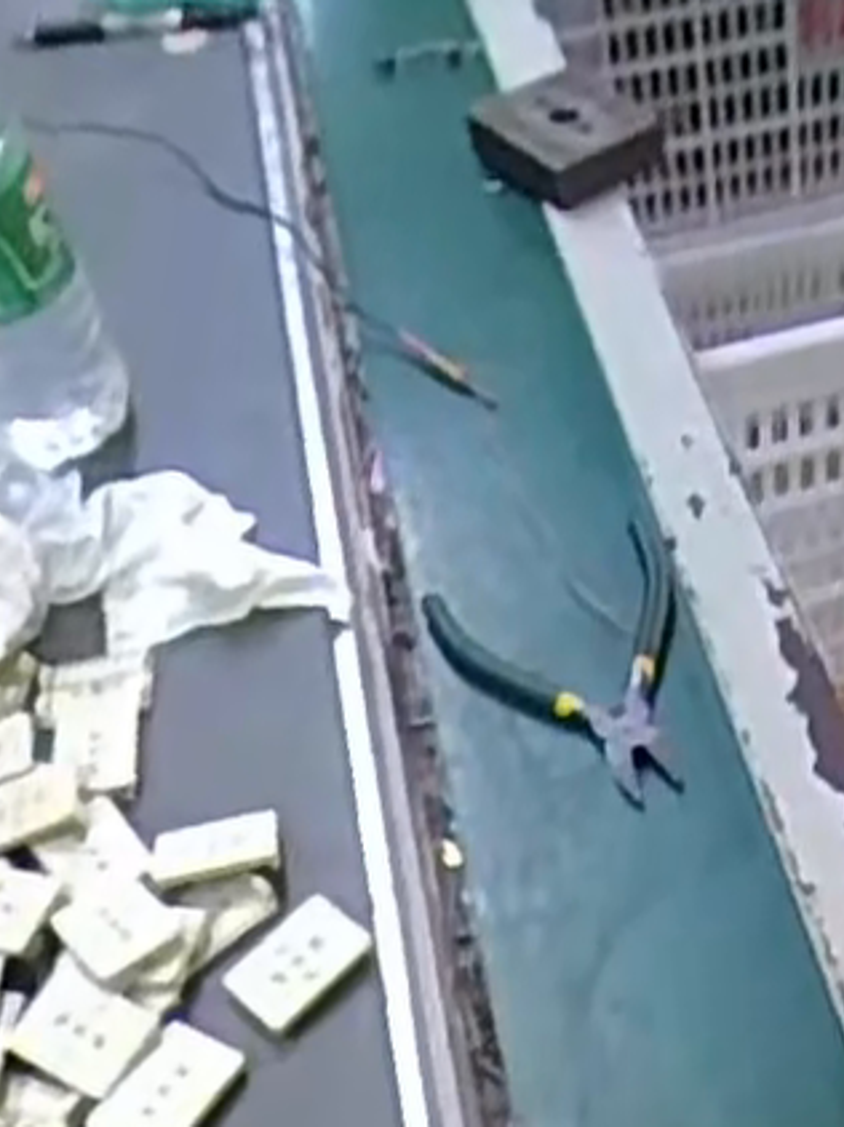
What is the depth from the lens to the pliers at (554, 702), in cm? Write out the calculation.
Edge pixels: (636, 519), (636, 807)
Physical size across the view ≈ 10.5 cm
Apparent size = 807 - 519 = 288 px
Focal length ≈ 1750 px
Depth = focal length * physical size / apparent size = 1750 * 10.5 / 288 = 63.8 cm
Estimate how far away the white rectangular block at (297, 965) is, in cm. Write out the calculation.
Edge pixels: (248, 1012), (348, 915)
Physical size across the view ≈ 4.1 cm
Apparent size = sqrt((348 - 248)^2 + (1012 - 915)^2) = 139 px
Depth = focal length * physical size / apparent size = 1750 * 4.1 / 139 = 51.6 cm
